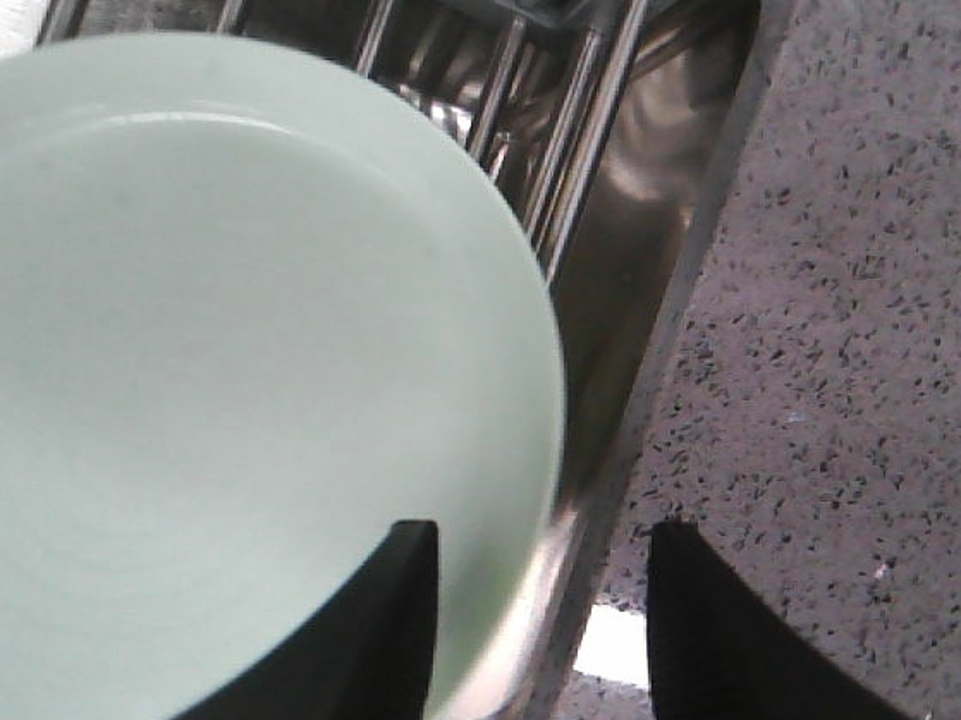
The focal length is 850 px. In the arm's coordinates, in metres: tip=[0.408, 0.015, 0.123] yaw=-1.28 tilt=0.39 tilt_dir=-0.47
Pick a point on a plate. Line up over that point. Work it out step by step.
Plate: pixel (281, 337)
Going straight down, the gripper lands at: (467, 492)
Gap right in the image ≈ -0.037 m
Gap up in the image ≈ 0.031 m
Image right, in the arm's axes = (cos(yaw), sin(yaw)) = (cos(-1.28), sin(-1.28)) = (0.287, -0.958)
Image up, in the arm's axes = (-sin(yaw), cos(yaw)) = (0.958, 0.287)
Move = gap right · image right + gap up · image up = -0.037 · (0.287, -0.958) + 0.031 · (0.958, 0.287) = (0.019, 0.044) m
New position = tip + move = (0.408, 0.015) + (0.019, 0.044) = (0.427, 0.059) m
Length of the move = √(0.019² + 0.044²) = 0.048 m
Lined up before the move (within 0.02 m)? 0.048 ≥ 0.02, so no
